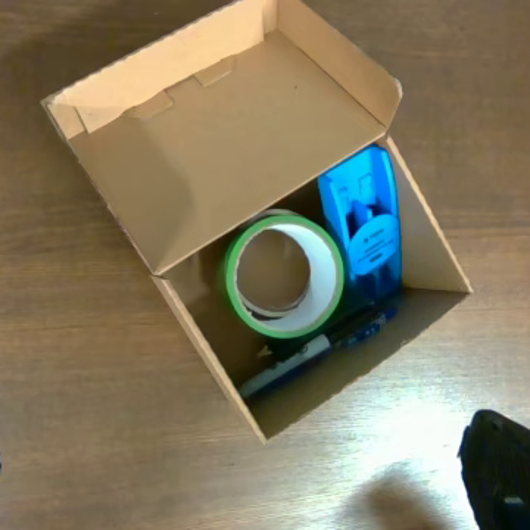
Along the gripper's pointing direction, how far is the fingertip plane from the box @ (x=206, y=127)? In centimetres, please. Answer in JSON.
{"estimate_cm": 29.1}
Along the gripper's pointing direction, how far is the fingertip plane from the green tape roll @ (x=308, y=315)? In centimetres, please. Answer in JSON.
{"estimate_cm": 24.2}
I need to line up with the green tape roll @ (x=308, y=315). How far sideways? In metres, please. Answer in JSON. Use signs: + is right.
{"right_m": 0.056}
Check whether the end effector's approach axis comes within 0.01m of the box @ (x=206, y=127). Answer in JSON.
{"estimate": false}
